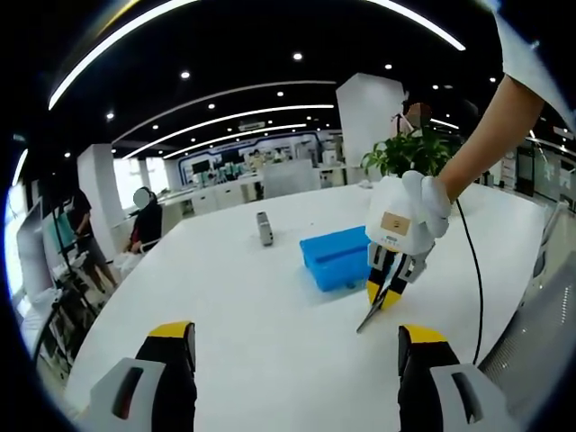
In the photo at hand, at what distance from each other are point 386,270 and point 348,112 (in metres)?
3.924

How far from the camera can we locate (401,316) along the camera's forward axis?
238 millimetres

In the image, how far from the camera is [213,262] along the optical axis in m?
0.484

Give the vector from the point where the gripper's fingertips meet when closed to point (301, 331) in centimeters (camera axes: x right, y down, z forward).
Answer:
(-0.1, 8.4, 13.6)

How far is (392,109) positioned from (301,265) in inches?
143.16

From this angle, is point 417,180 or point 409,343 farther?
point 417,180

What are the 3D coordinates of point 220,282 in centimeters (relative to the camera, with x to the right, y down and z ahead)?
(-17.6, 10.8, 39.3)

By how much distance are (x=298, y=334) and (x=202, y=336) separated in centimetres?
15.8

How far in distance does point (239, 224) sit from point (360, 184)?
2.607 ft

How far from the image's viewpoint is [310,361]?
0.202 meters

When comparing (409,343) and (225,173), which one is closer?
(409,343)

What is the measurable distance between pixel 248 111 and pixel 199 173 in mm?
2125

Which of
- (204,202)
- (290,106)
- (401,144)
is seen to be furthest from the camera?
(290,106)

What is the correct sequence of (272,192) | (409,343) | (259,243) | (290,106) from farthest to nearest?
(290,106)
(272,192)
(259,243)
(409,343)

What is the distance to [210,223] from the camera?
0.856 m

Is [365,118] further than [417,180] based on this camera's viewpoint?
Yes

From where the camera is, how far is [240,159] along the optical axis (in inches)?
183.27

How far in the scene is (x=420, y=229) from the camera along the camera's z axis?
5.38 inches

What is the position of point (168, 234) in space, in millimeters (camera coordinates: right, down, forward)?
(-671, 2, 811)

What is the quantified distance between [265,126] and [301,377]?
545.3 centimetres

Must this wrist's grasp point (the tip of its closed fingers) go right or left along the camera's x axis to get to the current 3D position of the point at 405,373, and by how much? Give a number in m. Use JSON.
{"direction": "right", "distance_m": 0.044}

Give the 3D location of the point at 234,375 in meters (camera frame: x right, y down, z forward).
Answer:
(-0.084, 0.183, 0.185)

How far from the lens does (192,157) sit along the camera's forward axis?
4500 mm

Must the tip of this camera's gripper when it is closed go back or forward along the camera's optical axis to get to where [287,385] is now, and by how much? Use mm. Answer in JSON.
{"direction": "forward", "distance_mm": 56}

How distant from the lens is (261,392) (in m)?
0.163

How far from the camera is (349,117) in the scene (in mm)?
3177

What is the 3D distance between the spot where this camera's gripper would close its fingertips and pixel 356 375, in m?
0.137
